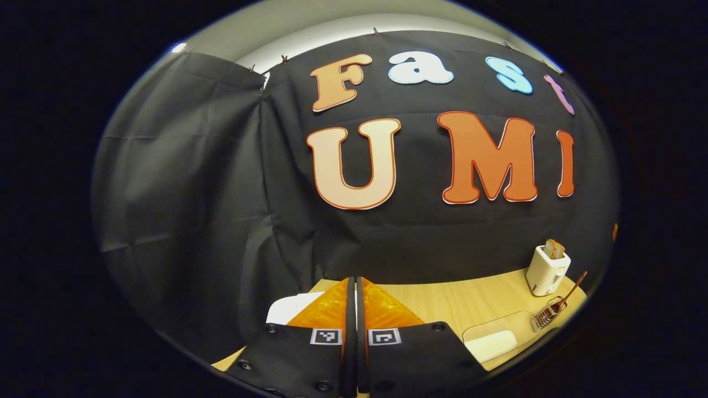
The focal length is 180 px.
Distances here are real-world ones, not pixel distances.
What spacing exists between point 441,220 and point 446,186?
0.115 metres

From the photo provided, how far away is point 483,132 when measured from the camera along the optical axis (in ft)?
1.172

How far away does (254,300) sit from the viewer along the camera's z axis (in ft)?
1.835

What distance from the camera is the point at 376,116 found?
483 millimetres

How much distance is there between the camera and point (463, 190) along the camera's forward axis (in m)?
0.418

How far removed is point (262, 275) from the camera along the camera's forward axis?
0.627 m

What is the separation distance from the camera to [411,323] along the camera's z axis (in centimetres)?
7.2

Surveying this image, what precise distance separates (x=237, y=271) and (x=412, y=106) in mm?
910

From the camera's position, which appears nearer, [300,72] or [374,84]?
[374,84]

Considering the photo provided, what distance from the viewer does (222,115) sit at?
0.525 metres

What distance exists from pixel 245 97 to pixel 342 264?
1.021 m

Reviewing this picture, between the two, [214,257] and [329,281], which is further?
[329,281]

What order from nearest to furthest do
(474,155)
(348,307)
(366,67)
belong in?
(348,307)
(474,155)
(366,67)

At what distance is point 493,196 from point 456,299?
399 mm

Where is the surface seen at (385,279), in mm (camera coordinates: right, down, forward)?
(125, 343, 608)

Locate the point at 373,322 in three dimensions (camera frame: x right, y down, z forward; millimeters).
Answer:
(11, 77, 77)

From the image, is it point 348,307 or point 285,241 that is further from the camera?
point 285,241

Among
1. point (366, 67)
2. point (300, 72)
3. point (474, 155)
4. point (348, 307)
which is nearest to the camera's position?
point (348, 307)

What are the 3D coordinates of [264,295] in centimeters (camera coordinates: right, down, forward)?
(-39.0, 47.0, 60.2)

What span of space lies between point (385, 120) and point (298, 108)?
404 mm

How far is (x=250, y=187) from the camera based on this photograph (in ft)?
2.131

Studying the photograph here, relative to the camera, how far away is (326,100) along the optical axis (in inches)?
21.69

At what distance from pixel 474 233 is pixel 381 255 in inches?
12.60
